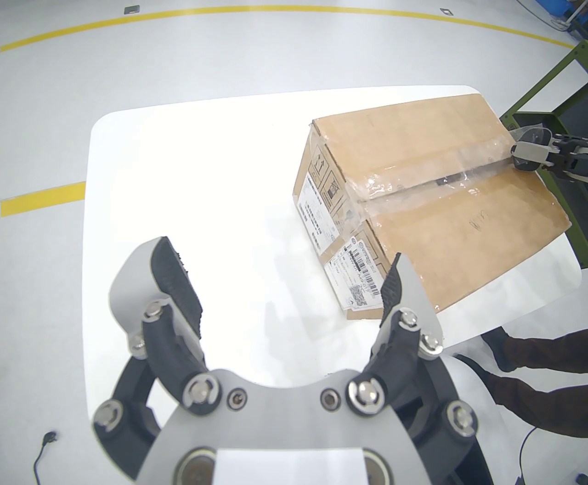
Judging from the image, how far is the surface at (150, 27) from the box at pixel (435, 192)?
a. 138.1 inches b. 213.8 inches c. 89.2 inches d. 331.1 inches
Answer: c
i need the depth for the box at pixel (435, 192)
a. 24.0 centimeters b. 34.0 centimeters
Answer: a
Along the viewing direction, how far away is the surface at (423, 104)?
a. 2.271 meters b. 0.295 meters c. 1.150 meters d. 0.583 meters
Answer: b
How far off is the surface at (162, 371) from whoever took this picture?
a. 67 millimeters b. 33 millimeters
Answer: a
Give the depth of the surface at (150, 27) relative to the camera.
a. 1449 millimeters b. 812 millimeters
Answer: a
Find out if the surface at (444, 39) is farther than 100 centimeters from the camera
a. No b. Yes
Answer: b
